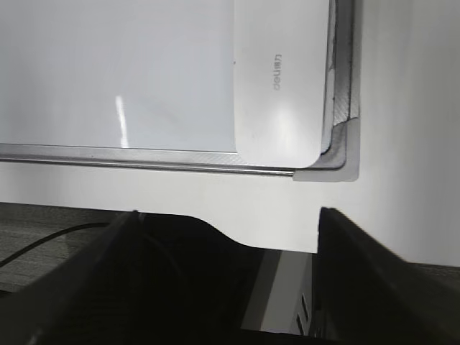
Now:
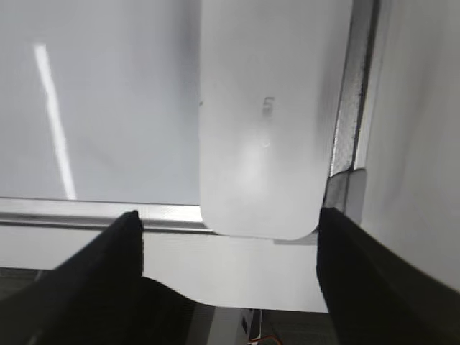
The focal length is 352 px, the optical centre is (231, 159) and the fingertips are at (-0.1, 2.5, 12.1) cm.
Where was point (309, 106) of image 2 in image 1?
[306, 59]
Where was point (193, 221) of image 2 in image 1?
[234, 163]
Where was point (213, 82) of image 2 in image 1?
[241, 45]
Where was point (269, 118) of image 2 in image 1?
[278, 69]
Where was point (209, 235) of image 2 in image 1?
[247, 174]
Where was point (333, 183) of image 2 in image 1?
[335, 131]
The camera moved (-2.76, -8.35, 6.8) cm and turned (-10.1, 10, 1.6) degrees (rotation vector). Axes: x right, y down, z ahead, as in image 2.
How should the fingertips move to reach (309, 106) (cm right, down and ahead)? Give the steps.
Same point in image 1: (306, 59)
Lens distortion: small
Corrected for the turn = (306, 59) rotated by (10.1, -10, -1.6) degrees = (242, -11)
Parallax in y = -11 - 106 = -117 px
Pixels from centre = -11 - 159 = -170 px
Depth = (focal length × move down - pixels from centre × move ahead) / parallax = (352 × (-8.35) - (-170) × 6.8) / (-117) = (-2939.2 - (-1156)) / (-117) = -1783.2 / (-117) = 15.2 cm
Right of the camera = (x - centre x) × depth / focal length = (309 - 231) × 15.2 / 352 = 3.4 cm
Down from the camera = (y - centre y) × depth / focal length = (106 - 159) × 15.2 / 352 = -2.3 cm
Offset = (right, down, depth) - fingertips = (3.4, -2.3, 15.2) - (-0.1, 2.5, 12.1) = (3.5, -4.8, 3.1) cm
Between the fingers? no
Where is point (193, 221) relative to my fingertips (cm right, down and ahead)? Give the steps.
Same point in image 1: (234, 163)
Lens distortion: small
Corrected for the turn = (234, 163) rotated by (10.1, -10, -1.6) degrees = (171, 101)
Parallax in y = 101 - 221 = -120 px
Pixels from centre = 101 - 159 = -58 px
Depth = (focal length × move down - pixels from centre × move ahead) / parallax = (352 × (-8.35) - (-58) × 6.8) / (-120) = (-2939.2 - (-394.4)) / (-120) = -2544.8 / (-120) = 21.2 cm
Right of the camera = (x - centre x) × depth / focal length = (193 - 231) × 21.2 / 352 = -2.3 cm
Down from the camera = (y - centre y) × depth / focal length = (221 - 159) × 21.2 / 352 = 3.7 cm
Offset = (right, down, depth) - fingertips = (-2.3, 3.7, 21.2) - (-0.1, 2.5, 12.1) = (-2.2, 1.2, 9.1) cm
Between the fingers? no
